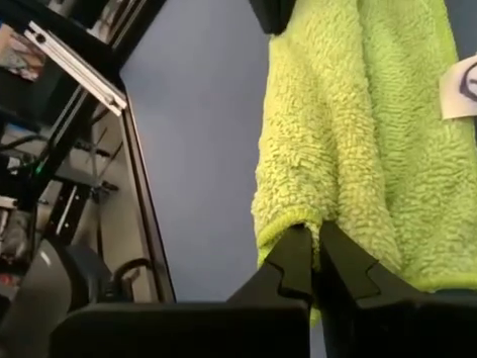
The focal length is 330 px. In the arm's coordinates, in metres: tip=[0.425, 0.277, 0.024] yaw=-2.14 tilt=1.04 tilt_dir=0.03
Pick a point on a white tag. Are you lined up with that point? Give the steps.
White tag: at (467, 82)
Spot straight below the gripper: (306, 235)
Error right in the image ≈ 0.053 m
Error up in the image ≈ 0.059 m
Image right, in the arm's axes = (cos(yaw), sin(yaw)) = (cos(-2.14), sin(-2.14)) = (-0.539, -0.842)
Image up, in the arm's axes = (-sin(yaw), cos(yaw)) = (0.842, -0.539)
Move = error right * image right + error up * image up = 0.053 * (-0.539, -0.842) + 0.059 * (0.842, -0.539) = (0.021, -0.076) m
Goal = tip + move = (0.425, 0.277) + (0.021, -0.076) = (0.446, 0.201) m
Distance to move = sqrt(0.021^2 + (-0.076)^2) = 0.079 m
Lined up (within 0.02 m)? 0.079 >= 0.02, so no
